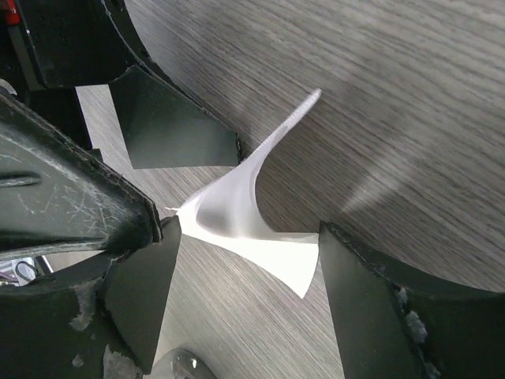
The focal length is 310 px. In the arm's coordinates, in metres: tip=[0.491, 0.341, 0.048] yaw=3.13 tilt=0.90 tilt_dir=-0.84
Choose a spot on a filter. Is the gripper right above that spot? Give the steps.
Filter: at (237, 208)
Going straight down, the gripper lands at: (280, 212)
Offset right in the image ≈ -0.028 m
Offset up in the image ≈ -0.002 m
Image right, in the arm's axes = (cos(yaw), sin(yaw)) = (cos(3.13), sin(3.13)) = (-1.000, 0.012)
Image up, in the arm's axes = (-sin(yaw), cos(yaw)) = (-0.012, -1.000)
Move = offset right × image right + offset up × image up = -0.028 × (-1.000, 0.012) + (-0.002) × (-0.012, -1.000) = (0.028, 0.002) m
Goal = tip + move = (0.491, 0.341) + (0.028, 0.002) = (0.519, 0.343) m
Distance to move = √(0.028² + 0.002²) = 0.028 m
Lined up (within 0.02 m)? 0.028 ≥ 0.02, so no
